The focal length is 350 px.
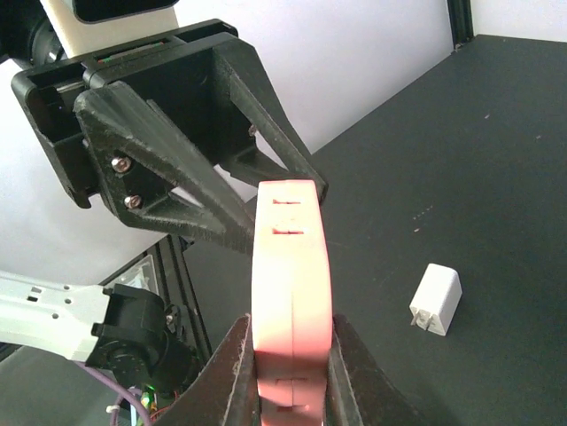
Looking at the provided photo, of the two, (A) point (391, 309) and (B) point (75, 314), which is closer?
(B) point (75, 314)

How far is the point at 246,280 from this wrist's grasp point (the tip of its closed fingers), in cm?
43.5

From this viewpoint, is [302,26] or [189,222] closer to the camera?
[189,222]

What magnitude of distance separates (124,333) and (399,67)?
70.2cm

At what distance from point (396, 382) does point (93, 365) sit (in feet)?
1.008

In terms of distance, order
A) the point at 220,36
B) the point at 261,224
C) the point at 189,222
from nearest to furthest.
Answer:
1. the point at 261,224
2. the point at 189,222
3. the point at 220,36

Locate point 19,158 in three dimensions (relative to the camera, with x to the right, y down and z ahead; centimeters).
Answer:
(-40.9, -8.7, 53.8)

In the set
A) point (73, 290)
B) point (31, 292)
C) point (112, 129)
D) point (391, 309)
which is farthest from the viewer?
point (391, 309)

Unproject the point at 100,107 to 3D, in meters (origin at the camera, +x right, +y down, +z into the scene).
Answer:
(-0.062, -0.036, 0.118)

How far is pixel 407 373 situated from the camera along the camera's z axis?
0.336 meters

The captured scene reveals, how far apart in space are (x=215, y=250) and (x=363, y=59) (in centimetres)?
47.1

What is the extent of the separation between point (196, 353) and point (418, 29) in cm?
72.6

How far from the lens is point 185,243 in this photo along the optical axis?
0.706 metres

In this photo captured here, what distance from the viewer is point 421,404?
31.3cm

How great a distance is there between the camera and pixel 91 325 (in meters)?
0.338

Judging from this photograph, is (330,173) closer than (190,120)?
No

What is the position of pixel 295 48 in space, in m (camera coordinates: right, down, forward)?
(0.028, -0.299, 0.623)

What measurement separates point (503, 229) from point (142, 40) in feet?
1.320

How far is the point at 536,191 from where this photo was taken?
40.0 centimetres

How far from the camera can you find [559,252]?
0.344m

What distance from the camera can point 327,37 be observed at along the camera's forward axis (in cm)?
63.6

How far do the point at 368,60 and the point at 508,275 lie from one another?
0.505 meters

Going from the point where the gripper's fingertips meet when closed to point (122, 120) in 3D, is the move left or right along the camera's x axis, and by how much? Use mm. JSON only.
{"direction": "left", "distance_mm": 57}

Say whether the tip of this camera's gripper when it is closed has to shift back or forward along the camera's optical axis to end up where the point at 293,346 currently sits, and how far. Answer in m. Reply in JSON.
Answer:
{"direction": "back", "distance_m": 0.024}

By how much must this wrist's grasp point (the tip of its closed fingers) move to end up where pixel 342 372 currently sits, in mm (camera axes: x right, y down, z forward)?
(9, -2, -28)

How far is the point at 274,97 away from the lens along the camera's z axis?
0.149 m

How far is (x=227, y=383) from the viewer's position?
6.2 centimetres
